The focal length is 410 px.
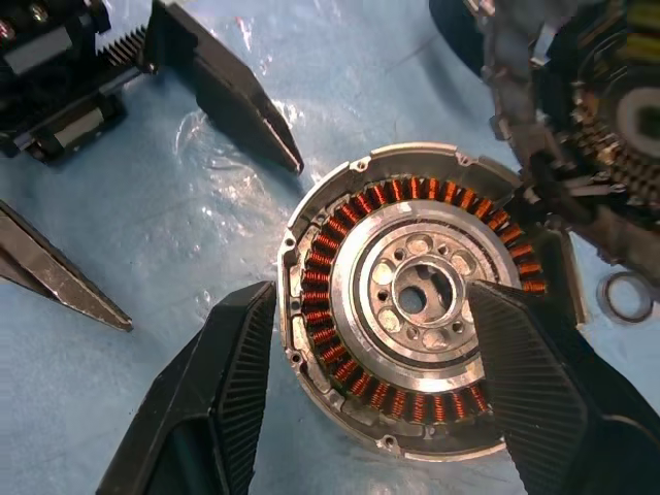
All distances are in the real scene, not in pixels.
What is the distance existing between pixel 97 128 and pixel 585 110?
0.529 feet

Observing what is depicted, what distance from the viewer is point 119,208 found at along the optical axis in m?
0.154

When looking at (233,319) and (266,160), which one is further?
(266,160)

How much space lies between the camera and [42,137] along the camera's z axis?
139 millimetres

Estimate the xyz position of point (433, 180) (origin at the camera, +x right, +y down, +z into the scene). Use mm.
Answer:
(38, -23, 139)

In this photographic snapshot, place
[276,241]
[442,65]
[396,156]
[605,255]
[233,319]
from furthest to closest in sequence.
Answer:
[442,65], [276,241], [396,156], [605,255], [233,319]

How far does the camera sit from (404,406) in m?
0.121

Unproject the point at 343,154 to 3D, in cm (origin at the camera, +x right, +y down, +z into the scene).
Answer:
(0.8, -3.9, 16.9)

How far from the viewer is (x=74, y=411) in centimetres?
13.7

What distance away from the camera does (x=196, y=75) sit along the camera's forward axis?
5.81 inches

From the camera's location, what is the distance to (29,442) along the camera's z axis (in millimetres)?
134

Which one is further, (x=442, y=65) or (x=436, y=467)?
(x=442, y=65)

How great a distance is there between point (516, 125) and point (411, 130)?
62 millimetres

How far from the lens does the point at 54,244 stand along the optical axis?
0.148 meters

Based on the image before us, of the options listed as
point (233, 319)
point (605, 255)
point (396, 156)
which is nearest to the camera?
point (233, 319)

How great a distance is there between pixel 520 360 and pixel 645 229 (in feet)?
0.178

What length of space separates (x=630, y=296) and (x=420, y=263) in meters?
0.101

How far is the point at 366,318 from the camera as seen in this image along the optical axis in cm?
12.7

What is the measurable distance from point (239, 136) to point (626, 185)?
0.126 m

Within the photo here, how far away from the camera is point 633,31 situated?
7.9 centimetres

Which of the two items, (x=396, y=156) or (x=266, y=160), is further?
(x=266, y=160)

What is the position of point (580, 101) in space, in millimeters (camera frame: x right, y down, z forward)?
(63, -36, 99)
